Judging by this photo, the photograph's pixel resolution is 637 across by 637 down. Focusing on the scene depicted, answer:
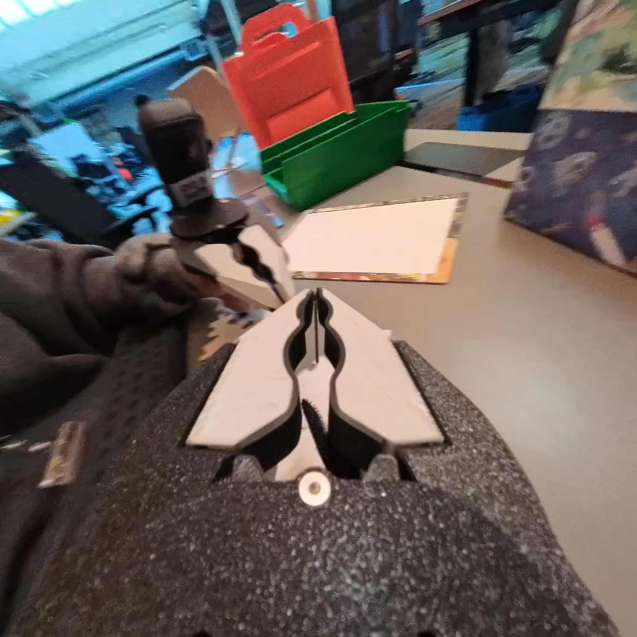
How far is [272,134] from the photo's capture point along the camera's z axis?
71.7 centimetres

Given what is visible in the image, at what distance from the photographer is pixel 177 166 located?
8.69 inches

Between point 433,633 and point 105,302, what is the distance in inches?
17.80

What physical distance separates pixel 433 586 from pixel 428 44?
21.025 feet

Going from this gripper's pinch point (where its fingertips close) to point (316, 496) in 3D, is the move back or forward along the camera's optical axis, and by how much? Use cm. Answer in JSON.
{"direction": "back", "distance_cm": 10.0}

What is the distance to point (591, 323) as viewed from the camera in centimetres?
21.3

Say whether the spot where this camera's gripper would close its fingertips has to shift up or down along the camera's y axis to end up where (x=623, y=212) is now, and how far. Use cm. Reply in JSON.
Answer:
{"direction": "up", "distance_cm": 7.6}

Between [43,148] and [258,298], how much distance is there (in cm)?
622.3

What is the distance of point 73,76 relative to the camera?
15.162ft

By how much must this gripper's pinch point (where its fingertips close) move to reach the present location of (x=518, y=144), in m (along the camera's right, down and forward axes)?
(0.353, -0.292, 0.319)

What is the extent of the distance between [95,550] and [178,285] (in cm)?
31.7

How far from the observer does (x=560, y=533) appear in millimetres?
141

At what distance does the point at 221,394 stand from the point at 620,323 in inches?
11.51

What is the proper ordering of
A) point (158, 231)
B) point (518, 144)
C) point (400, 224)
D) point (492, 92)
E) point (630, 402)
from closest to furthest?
point (630, 402), point (400, 224), point (518, 144), point (158, 231), point (492, 92)

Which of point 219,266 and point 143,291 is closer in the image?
point 219,266

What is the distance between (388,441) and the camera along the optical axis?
6.4cm

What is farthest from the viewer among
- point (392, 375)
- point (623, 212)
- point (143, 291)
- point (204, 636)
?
point (143, 291)

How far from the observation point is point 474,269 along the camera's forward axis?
29.3 cm

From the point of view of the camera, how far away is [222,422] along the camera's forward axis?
0.068 meters

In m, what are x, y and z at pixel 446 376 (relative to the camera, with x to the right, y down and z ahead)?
(0.105, 0.047, 0.220)

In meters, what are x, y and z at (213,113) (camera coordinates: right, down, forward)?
(-0.415, -0.809, 1.053)

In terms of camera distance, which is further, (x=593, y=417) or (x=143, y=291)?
(x=143, y=291)

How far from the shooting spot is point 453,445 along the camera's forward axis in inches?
2.48

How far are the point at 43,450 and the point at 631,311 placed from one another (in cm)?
55.8

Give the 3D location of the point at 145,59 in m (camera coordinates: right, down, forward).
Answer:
(-3.167, -4.740, 4.892)

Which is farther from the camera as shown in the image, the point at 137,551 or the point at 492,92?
the point at 492,92

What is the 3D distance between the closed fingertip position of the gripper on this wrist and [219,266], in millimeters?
106
